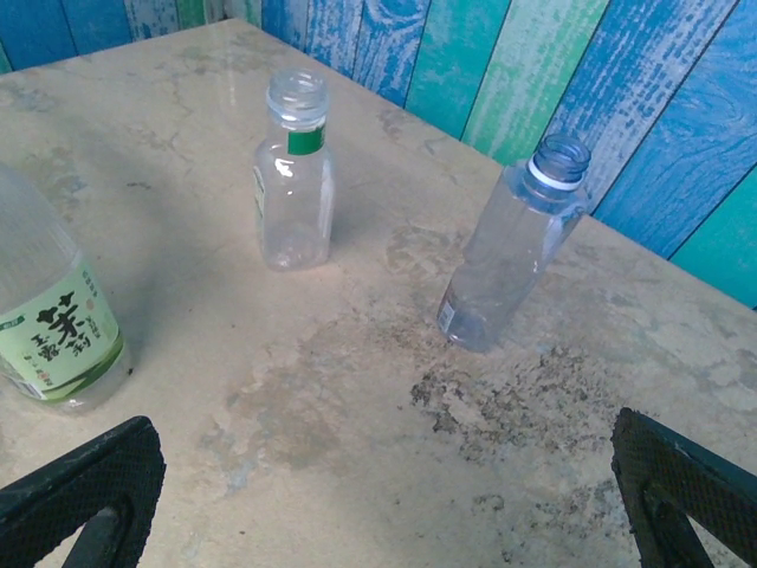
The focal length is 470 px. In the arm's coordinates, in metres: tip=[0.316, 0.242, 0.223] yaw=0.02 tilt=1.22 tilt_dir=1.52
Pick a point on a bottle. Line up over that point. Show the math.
Bottle: pixel (537, 204)
Where the gripper would land: below the image
Gap right in the image ≈ 0.101 m
Gap up in the image ≈ 0.172 m
Image right, in the arm's axes = (cos(yaw), sin(yaw)) = (cos(0.02), sin(0.02)) = (1.000, 0.020)
Image up, in the arm's axes = (-sin(yaw), cos(yaw)) = (-0.020, 1.000)
Move = gap right * image right + gap up * image up = 0.101 * (1.000, 0.020) + 0.172 * (-0.020, 1.000) = (0.098, 0.174) m
New position = tip + move = (0.316, 0.242) + (0.098, 0.174) = (0.414, 0.416) m
Length of the move = sqrt(0.098^2 + 0.174^2) = 0.200 m
Lined up to begin with (within 0.02 m)? 0.200 >= 0.02, so no
